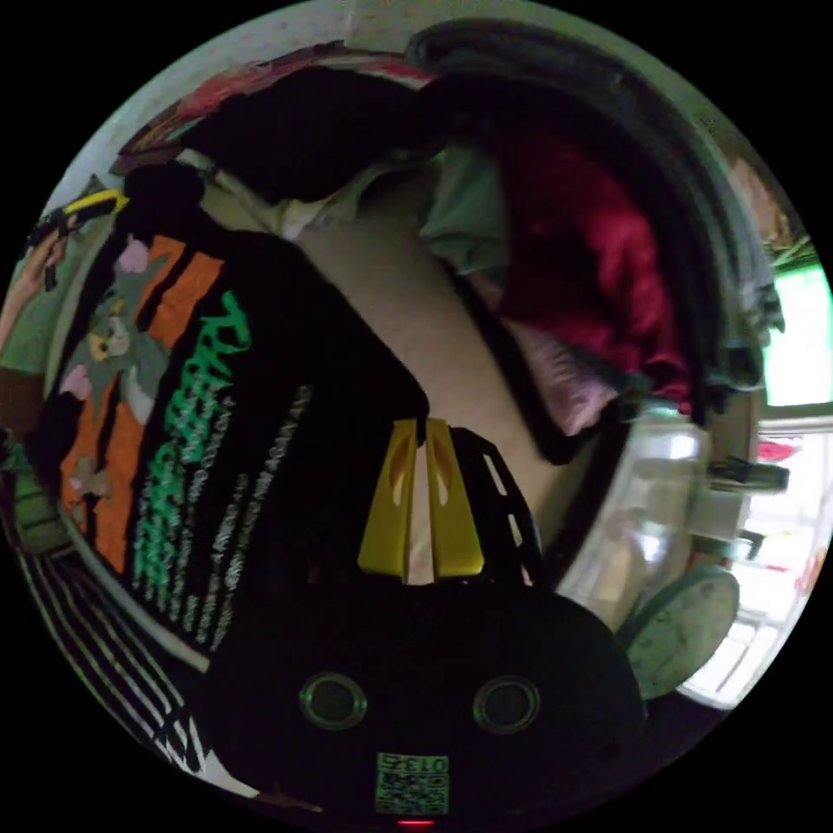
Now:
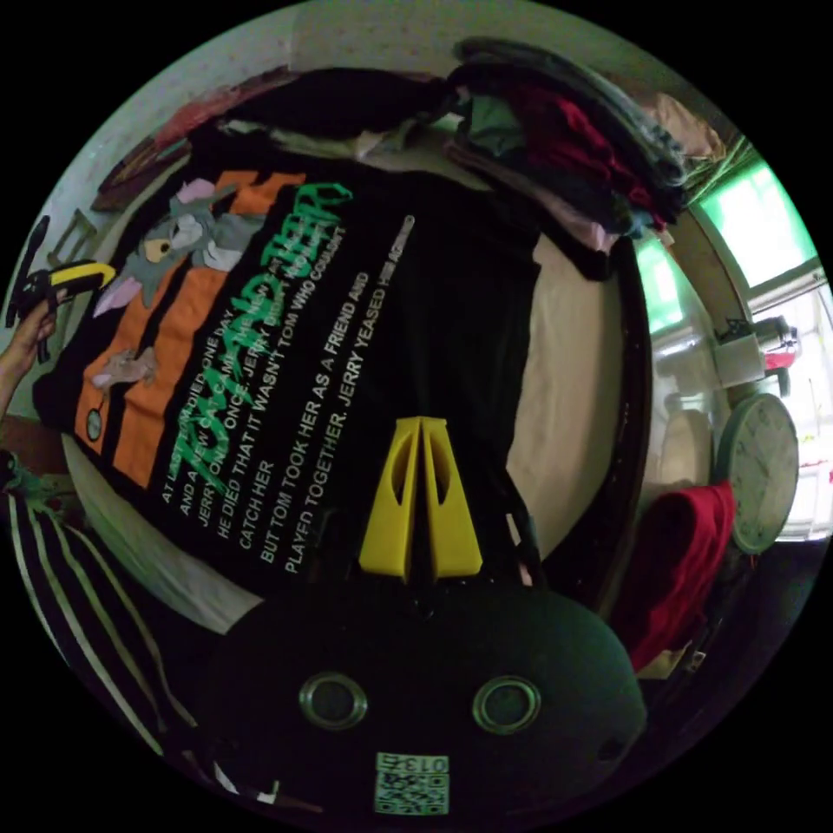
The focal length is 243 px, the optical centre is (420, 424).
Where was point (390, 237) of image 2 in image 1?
[279, 422]
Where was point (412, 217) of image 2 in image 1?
[308, 388]
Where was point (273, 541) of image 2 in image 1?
[203, 629]
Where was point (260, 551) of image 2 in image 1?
[194, 634]
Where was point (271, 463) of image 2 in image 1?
[195, 597]
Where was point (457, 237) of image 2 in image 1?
[362, 423]
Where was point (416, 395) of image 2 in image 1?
[286, 592]
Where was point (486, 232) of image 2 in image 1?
[407, 412]
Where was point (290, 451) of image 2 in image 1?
[205, 596]
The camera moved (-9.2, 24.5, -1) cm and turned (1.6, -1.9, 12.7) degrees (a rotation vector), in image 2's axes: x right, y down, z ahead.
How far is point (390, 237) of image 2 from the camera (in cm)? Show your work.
Match in image 1: (279, 422)
Lens distortion: too large to triangulate
Estimated depth ≈ 22.9 cm
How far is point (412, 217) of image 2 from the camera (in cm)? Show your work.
Match in image 1: (308, 388)
Lens distortion: too large to triangulate
Estimated depth ≈ 23.6 cm
